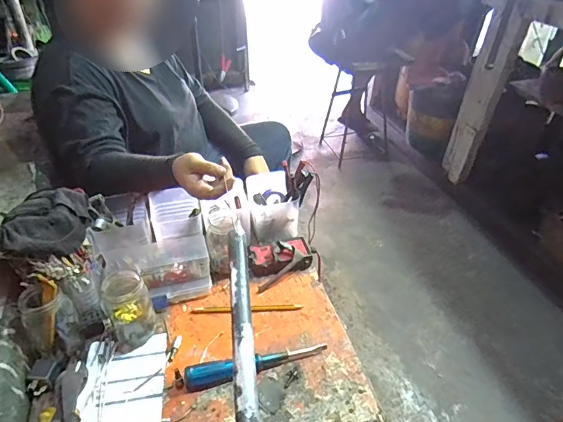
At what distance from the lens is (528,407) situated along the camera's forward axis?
3.379ft

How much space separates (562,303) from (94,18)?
1.523 metres

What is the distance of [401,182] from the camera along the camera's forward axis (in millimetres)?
1875

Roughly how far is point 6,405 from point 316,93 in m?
2.190

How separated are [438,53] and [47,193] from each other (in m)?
1.553

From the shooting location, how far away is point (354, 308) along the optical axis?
1277mm

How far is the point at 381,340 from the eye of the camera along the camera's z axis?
118.1 centimetres

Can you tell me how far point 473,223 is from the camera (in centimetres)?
163.1

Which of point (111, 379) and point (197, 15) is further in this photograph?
point (197, 15)

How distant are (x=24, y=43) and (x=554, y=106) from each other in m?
1.758

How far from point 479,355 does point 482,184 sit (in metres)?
0.740

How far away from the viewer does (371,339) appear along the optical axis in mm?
1190

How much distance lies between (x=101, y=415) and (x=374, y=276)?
100.1 centimetres

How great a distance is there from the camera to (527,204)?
5.020ft

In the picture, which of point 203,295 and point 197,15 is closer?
point 203,295

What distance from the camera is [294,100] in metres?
2.418

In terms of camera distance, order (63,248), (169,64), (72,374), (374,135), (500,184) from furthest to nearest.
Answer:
(374,135) → (500,184) → (169,64) → (63,248) → (72,374)

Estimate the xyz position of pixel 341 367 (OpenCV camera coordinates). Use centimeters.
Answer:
(8.5, 22.3, 58.6)

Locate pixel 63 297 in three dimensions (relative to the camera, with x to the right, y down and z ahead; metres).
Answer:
(-0.297, 0.118, 0.563)

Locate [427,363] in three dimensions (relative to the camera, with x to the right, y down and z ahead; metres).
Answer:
(0.399, 0.417, 1.127)

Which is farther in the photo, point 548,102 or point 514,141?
point 514,141

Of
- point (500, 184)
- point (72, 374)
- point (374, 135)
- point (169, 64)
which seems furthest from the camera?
point (374, 135)

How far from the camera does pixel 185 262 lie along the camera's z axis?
68.2cm
